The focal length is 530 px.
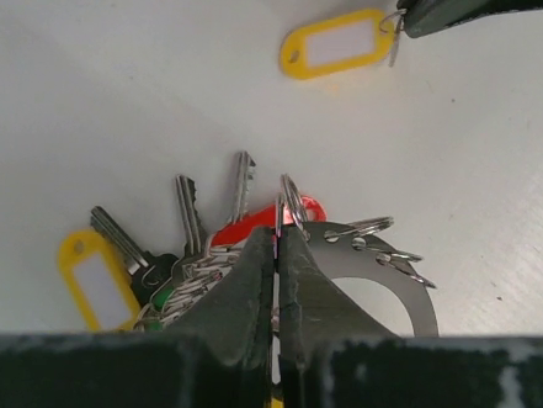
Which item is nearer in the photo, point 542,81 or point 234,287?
point 234,287

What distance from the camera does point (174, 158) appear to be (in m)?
0.221

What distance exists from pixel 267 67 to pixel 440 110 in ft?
0.246

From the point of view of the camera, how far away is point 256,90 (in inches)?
8.74

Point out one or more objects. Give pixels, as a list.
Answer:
- keyring (387,284)
- white window (91,277)

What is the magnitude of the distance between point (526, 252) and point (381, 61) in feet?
0.327

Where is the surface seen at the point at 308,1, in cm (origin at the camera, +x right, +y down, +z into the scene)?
(1.6, -8.7, 22.4)

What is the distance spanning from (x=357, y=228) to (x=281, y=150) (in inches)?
1.84

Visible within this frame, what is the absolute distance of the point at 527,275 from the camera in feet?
0.710

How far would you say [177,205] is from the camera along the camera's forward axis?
0.721 ft

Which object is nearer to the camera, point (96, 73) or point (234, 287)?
point (234, 287)

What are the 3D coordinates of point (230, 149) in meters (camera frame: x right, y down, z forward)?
(-0.017, -0.023, 0.221)

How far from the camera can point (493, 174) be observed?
0.219m

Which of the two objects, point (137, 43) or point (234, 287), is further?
point (137, 43)

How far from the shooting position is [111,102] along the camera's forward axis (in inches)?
8.76

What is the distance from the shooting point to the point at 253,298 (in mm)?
94

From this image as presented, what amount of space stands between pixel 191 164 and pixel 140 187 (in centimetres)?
2.3

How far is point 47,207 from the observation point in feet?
0.722
